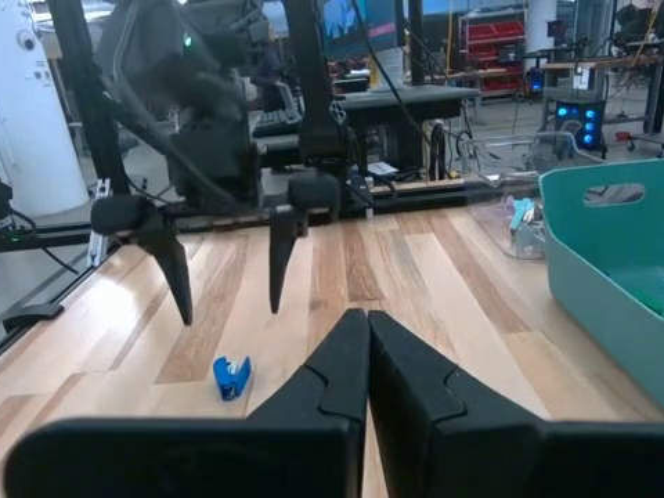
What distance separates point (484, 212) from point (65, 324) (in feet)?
1.899

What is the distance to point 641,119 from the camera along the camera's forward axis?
3.642 m

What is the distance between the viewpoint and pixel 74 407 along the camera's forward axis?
14.46 inches

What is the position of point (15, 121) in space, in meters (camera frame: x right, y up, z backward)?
(-2.468, 0.998, -3.463)

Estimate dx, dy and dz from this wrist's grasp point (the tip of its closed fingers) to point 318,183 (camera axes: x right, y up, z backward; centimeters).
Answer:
(-1.9, 6.9, -23.3)

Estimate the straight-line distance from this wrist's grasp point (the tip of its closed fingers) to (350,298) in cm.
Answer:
39.0

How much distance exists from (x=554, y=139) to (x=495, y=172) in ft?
0.354

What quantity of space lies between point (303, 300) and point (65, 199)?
3.908 meters

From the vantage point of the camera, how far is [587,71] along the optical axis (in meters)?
3.326

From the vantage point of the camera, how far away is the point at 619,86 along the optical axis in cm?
376.9

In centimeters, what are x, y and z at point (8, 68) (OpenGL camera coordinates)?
(-245.8, 137.3, -337.5)

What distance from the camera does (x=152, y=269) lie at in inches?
24.84

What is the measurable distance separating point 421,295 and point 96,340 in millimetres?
346

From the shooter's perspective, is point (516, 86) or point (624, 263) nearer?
point (624, 263)

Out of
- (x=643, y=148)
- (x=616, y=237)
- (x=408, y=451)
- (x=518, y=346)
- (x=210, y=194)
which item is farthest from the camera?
(x=643, y=148)

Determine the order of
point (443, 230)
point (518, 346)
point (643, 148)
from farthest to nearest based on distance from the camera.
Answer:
point (643, 148) > point (443, 230) > point (518, 346)

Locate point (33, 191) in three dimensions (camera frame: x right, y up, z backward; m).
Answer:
(-2.431, 0.467, -3.618)

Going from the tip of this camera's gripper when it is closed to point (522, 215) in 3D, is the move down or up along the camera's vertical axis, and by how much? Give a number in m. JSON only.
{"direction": "up", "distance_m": 0.065}

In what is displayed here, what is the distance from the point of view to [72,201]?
12.222 ft

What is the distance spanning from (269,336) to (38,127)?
3.953 meters

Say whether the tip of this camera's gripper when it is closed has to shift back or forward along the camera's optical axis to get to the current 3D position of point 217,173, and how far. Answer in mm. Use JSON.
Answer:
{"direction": "forward", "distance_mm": 200}

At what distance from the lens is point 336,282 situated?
0.534 meters

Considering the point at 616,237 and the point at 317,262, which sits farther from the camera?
the point at 317,262

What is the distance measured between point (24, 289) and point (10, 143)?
1.594 m

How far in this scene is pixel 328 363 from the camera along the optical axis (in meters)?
0.075

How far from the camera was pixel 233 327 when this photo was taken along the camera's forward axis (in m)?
0.464

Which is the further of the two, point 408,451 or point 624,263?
point 624,263
